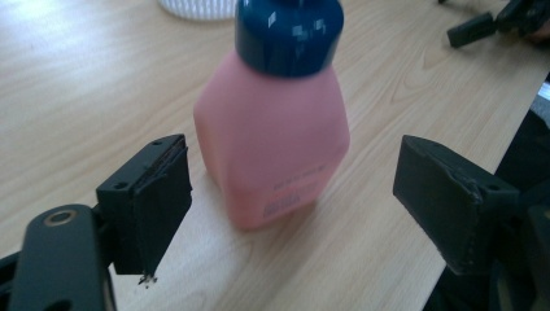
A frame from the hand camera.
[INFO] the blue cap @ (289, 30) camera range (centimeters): 8.8
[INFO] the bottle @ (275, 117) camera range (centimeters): 11.0
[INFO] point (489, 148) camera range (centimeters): 24.0
